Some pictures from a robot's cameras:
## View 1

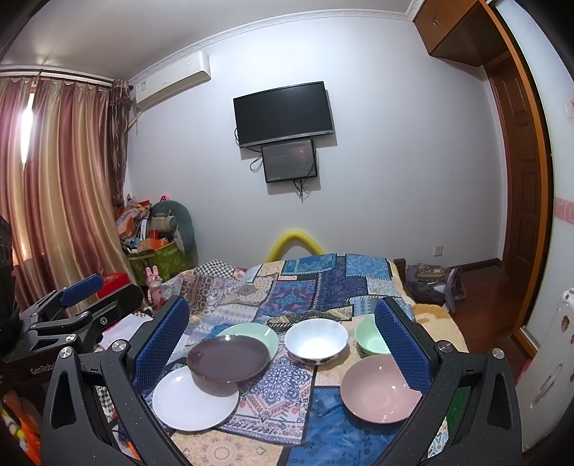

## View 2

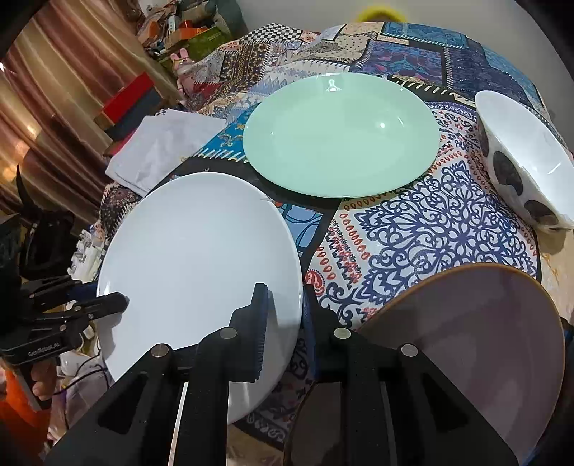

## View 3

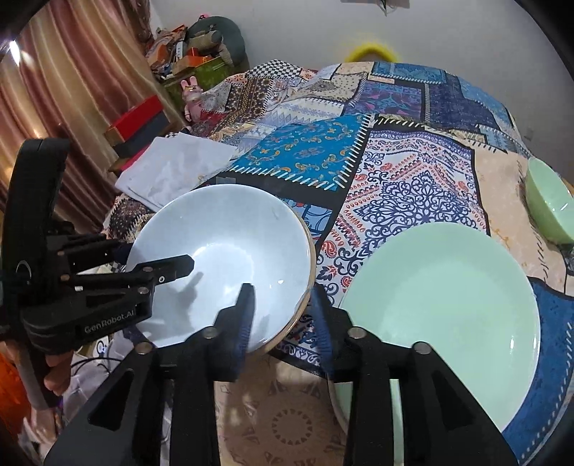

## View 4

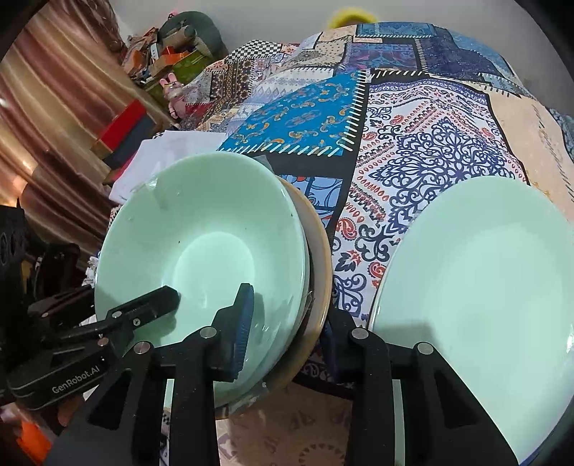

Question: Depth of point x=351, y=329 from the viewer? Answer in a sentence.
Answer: Seen from the camera, point x=351, y=329 lies at a depth of 0.08 m.

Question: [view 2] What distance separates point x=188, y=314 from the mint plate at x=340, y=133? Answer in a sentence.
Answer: Between point x=188, y=314 and the mint plate at x=340, y=133, the distance is 0.20 m.

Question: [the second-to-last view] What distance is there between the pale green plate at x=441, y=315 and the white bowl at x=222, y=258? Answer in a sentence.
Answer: The Euclidean distance from the pale green plate at x=441, y=315 to the white bowl at x=222, y=258 measures 0.19 m.

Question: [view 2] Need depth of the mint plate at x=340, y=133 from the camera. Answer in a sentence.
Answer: The z-distance from the camera to the mint plate at x=340, y=133 is 0.18 m.

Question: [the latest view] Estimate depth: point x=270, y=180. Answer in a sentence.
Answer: From where the picture was taken, point x=270, y=180 is about 0.11 m away.

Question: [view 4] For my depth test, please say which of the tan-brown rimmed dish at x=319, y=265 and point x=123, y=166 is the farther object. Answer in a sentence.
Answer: From the camera's viewpoint, the farther of the tan-brown rimmed dish at x=319, y=265 and point x=123, y=166 is point x=123, y=166.

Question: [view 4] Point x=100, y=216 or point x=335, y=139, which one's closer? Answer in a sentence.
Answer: Between point x=100, y=216 and point x=335, y=139, the nearer to the camera turns out to be point x=335, y=139.

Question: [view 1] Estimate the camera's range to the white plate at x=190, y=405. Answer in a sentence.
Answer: The camera is separated from the white plate at x=190, y=405 by 0.33 m.

